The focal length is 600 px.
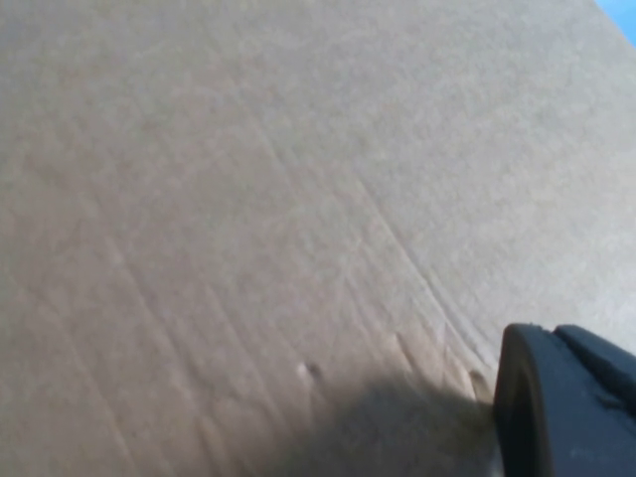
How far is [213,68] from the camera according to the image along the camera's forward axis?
13.3 cm

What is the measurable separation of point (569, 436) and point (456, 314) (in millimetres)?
47

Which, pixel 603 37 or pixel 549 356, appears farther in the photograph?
pixel 603 37

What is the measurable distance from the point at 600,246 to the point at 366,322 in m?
0.08

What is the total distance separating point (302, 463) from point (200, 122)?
69 millimetres

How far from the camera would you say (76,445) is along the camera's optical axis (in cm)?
8.0

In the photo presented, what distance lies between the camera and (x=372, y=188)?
0.439ft

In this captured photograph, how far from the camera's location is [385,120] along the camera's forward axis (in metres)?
0.15

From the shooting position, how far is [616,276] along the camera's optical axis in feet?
0.52

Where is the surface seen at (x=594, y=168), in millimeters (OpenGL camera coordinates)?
(82, 23, -183)

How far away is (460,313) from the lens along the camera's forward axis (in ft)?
0.41

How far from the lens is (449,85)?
172mm

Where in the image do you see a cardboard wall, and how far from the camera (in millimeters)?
[248,199], 117 millimeters

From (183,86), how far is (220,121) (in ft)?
0.04

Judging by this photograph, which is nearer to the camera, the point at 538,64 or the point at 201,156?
the point at 201,156

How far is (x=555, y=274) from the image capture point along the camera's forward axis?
0.15 m

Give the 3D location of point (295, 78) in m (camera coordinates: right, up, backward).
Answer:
(-0.006, 0.040, -0.144)

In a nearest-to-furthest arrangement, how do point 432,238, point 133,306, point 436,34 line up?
point 133,306 < point 432,238 < point 436,34
